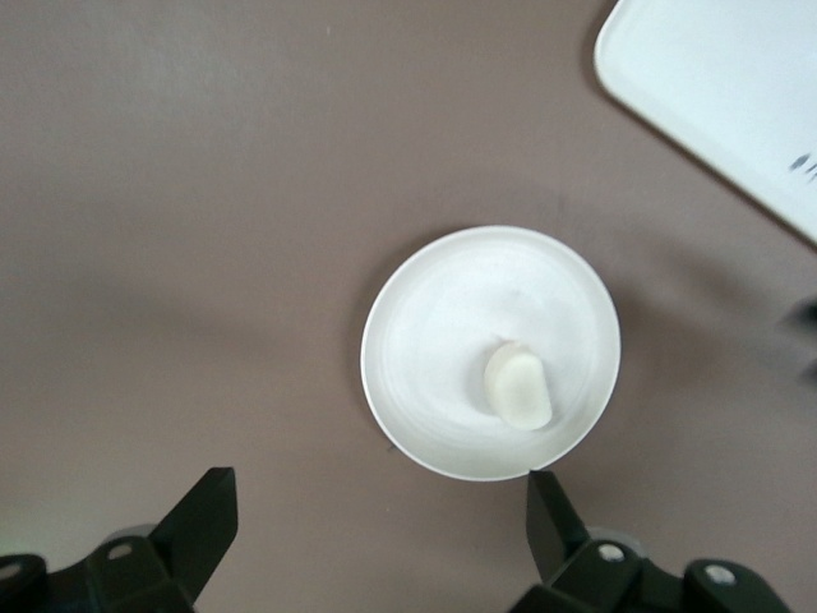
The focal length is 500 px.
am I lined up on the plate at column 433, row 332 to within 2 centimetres no
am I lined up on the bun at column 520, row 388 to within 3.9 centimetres no
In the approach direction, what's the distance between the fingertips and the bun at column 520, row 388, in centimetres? 20.1 centimetres
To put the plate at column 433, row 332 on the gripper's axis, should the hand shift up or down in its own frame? up
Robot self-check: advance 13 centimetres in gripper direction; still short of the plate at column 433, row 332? yes
